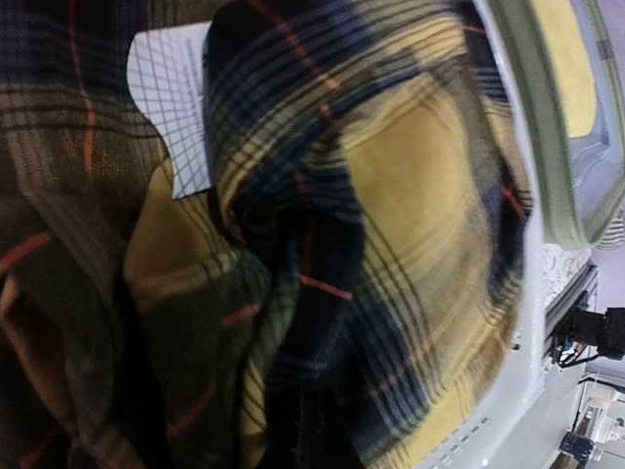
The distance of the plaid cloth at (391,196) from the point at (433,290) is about 3.4 centimeters.
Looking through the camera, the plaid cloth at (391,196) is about 9.3 centimeters away.
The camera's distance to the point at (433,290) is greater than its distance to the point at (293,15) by 2.6 centimeters.
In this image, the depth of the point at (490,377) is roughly 14.0 centimeters.
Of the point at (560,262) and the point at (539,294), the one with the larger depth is the point at (560,262).
